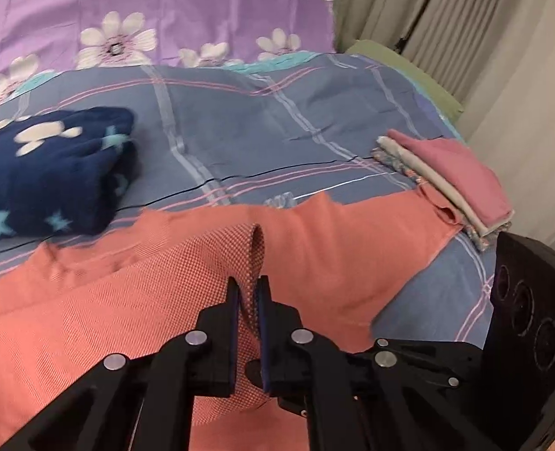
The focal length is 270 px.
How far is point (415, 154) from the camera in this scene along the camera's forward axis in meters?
0.469

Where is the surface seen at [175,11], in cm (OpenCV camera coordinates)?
(-28.8, -64.8, 58.8)

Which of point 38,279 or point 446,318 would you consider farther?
point 446,318

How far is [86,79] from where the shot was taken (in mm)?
385

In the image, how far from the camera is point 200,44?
67.2 cm

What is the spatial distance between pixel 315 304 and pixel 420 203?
0.247 m

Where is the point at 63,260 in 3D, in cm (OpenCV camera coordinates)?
(-19.6, 3.5, 19.2)

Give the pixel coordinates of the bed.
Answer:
(275, 124)

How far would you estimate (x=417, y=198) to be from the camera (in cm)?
38.6

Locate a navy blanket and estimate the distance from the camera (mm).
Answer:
(29,176), 174 mm

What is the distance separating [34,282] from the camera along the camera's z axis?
168mm

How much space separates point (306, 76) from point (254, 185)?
458 mm

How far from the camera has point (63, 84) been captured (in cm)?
36.5

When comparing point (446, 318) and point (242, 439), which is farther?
point (446, 318)

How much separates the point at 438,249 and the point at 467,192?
0.142 m

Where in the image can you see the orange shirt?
[86, 326]

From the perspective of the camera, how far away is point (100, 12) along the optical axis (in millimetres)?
458

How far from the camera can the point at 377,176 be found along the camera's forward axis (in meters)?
0.436

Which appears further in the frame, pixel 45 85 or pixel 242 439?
pixel 45 85

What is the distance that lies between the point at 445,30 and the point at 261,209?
3.846 feet
